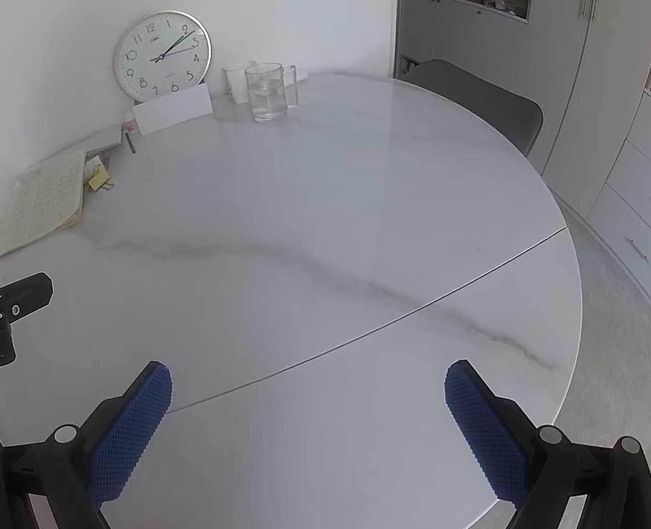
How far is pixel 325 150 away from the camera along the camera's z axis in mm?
605

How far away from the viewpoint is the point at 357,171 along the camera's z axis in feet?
1.838

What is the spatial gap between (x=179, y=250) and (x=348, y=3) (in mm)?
870

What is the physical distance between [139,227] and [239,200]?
6.86 inches

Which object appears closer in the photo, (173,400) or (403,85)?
(173,400)

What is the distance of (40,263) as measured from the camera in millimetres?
438

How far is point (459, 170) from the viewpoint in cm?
56.9

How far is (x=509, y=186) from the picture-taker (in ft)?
1.787

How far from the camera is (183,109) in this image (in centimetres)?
69.6

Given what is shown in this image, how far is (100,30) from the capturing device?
1.690 ft

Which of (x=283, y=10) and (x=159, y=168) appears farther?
(x=283, y=10)

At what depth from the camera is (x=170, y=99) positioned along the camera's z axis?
0.661m

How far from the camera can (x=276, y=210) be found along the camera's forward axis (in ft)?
1.629

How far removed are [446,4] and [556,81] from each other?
98.6cm

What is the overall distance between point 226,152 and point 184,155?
93mm

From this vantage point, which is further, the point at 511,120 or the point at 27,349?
the point at 511,120

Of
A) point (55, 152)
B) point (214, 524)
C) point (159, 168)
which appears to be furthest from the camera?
point (55, 152)

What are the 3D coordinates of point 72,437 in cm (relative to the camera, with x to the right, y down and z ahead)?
(-6.6, 4.5, 5.9)

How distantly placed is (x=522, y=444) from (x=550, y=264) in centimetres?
47.2

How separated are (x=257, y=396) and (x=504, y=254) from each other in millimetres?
385

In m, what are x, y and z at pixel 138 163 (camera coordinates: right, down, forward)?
(-0.400, -0.221, 0.613)

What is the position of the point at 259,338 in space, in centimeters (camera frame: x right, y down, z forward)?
(-7.4, 8.3, 36.2)

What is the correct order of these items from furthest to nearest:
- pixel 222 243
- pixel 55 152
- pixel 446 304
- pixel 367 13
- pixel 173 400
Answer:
pixel 367 13
pixel 55 152
pixel 222 243
pixel 446 304
pixel 173 400
